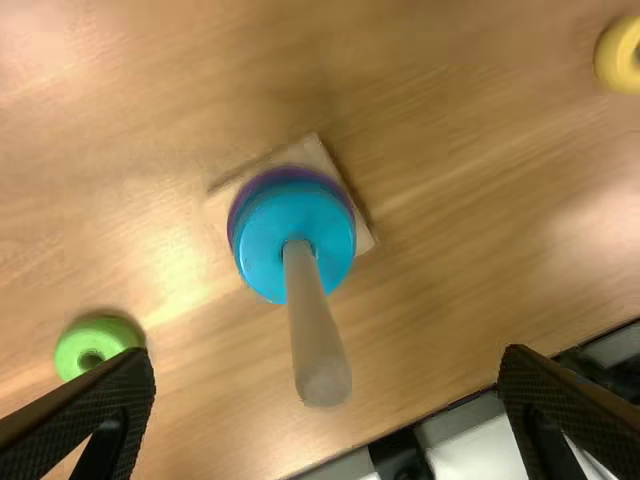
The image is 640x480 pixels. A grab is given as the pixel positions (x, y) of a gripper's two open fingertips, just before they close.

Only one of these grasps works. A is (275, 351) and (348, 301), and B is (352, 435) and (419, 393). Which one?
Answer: A

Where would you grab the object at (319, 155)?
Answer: [[249, 323], [363, 298]]

